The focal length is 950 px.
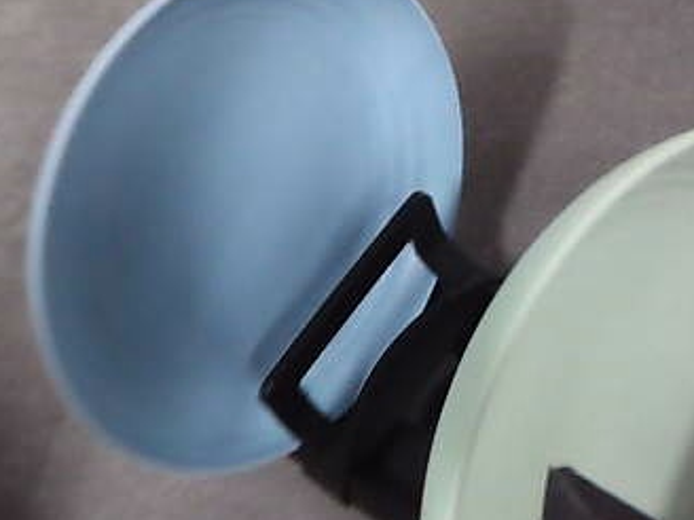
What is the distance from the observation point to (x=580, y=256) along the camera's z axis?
25.6cm

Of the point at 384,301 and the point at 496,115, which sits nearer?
the point at 384,301

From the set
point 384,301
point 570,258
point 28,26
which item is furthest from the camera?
point 28,26

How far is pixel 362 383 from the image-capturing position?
0.413m

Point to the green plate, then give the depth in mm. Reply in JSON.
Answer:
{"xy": [667, 449], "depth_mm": 316}

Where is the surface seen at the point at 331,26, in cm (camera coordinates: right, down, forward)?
(-0.6, -8.7, 36.0)

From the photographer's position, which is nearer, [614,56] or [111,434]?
[111,434]

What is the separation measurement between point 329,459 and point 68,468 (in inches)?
5.51

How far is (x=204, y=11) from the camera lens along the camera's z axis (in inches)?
12.48

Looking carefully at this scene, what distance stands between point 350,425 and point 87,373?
120 millimetres

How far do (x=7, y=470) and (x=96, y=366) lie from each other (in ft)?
0.530

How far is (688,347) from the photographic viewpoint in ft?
1.020

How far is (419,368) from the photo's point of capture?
41.0 centimetres

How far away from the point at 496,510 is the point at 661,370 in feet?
0.261

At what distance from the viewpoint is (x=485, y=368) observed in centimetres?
23.1

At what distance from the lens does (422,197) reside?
384 millimetres

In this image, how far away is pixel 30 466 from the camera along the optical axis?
0.455 meters

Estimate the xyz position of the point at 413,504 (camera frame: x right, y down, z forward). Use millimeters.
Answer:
(26, 98, 387)
